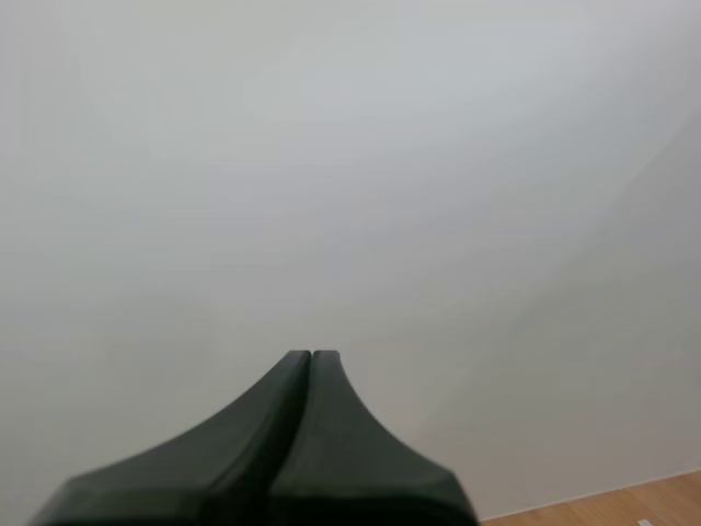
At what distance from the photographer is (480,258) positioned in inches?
20.93

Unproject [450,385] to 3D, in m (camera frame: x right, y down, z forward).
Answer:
(0.122, 0.165, 0.548)

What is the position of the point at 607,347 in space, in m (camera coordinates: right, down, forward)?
(0.328, 0.119, 0.553)

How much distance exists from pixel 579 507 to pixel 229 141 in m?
0.635

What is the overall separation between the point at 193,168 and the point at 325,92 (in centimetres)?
17.9

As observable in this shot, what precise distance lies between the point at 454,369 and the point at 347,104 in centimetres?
35.5

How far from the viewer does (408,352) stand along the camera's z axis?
0.540 meters

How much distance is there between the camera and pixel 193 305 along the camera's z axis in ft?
1.708

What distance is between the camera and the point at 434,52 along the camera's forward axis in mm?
499

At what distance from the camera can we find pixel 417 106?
0.514 metres

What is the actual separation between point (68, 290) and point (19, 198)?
0.395ft

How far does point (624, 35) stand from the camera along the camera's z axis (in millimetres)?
520

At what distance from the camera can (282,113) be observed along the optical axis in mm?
495

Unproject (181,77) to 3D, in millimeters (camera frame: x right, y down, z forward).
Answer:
(-199, -205, 484)

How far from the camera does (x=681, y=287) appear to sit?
55.1cm

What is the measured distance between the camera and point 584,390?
55.7 centimetres

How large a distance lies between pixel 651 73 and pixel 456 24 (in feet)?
0.830

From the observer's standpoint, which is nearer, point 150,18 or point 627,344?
point 150,18

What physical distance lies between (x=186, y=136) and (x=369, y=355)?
13.48 inches
